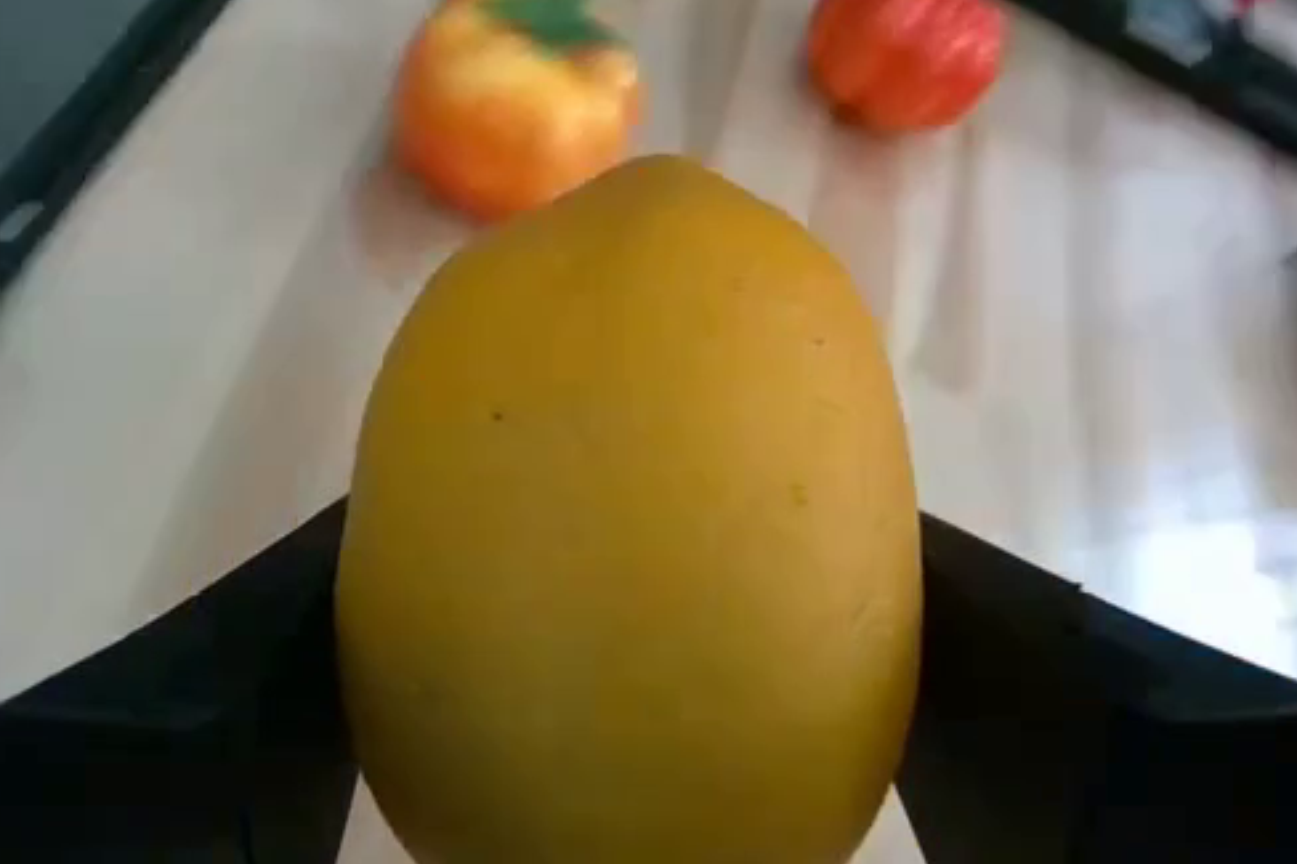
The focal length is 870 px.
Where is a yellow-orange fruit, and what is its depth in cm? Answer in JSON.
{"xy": [628, 511], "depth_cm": 6.6}
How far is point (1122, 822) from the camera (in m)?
0.060
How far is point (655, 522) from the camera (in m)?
0.066
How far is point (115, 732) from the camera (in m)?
0.048
